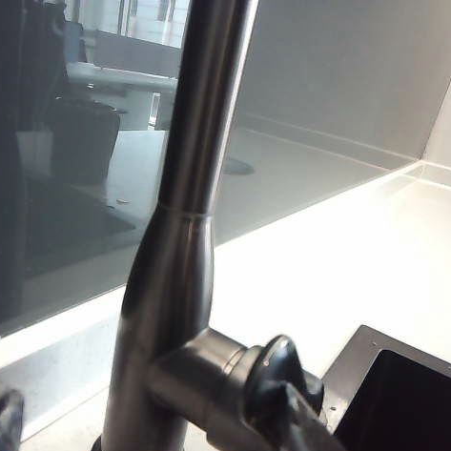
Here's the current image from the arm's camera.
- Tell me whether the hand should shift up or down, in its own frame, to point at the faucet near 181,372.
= down
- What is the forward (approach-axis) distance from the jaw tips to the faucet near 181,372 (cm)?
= 6
